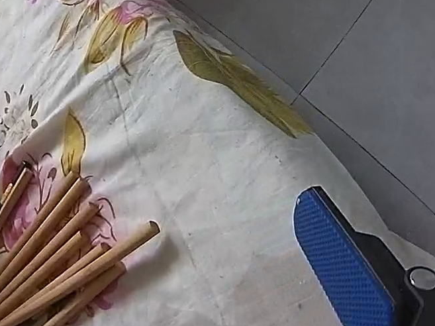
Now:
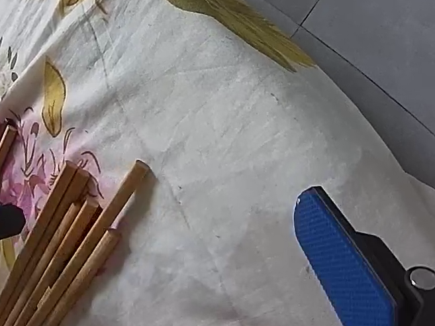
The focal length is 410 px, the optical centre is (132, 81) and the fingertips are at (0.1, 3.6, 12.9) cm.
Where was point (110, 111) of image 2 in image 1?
[128, 163]
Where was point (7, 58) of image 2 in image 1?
[28, 105]
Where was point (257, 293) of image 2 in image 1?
[254, 325]
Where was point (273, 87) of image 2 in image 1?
[277, 151]
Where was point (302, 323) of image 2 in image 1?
out of view
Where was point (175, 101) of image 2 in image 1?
[189, 157]
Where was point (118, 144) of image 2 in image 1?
[134, 192]
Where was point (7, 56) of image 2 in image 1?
[28, 103]
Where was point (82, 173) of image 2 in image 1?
[96, 217]
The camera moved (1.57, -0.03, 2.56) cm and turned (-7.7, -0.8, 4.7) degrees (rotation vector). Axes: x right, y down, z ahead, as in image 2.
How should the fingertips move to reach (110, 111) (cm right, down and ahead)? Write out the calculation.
Same point in image 1: (128, 163)
Lens distortion: small
Corrected for the turn = (128, 163) rotated by (7.7, 0.8, -4.7) degrees = (138, 107)
Disparity in x = 138 − 110 = 28 px
Pixels from centre = 138 − 132 = 6 px
Depth = (focal length × move right − pixels from centre × move ahead) / disparity = (410 × 1.57 − 6 × 2.56) / 28 = (643.7 − 15.36) / 28 = 628.34 / 28 = 22.4 cm
Right of the camera = (x − centre x) × depth / focal length = (110 − 132) × 22.4 / 410 = -1.2 cm
Down from the camera = (y − centre y) × depth / focal length = (111 − 81) × 22.4 / 410 = 1.6 cm
From the fingertips = (right, down, depth) − fingertips = (-1.2, 1.6, 22.4) − (0.1, 3.6, 12.9) = (-1.3, -2.0, 9.5) cm
Between the fingers? no
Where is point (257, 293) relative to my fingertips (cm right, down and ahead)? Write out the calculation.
Same point in image 1: (254, 325)
Lens distortion: too large to triangulate
Depth ≈ 14.1 cm
Right of the camera ≈ 5.0 cm
Down from the camera ≈ 8.4 cm
From the fingertips = (right, down, depth) − fingertips = (5.0, 8.4, 14.1) − (0.1, 3.6, 12.9) = (4.9, 4.8, 1.2) cm
Between the fingers? no
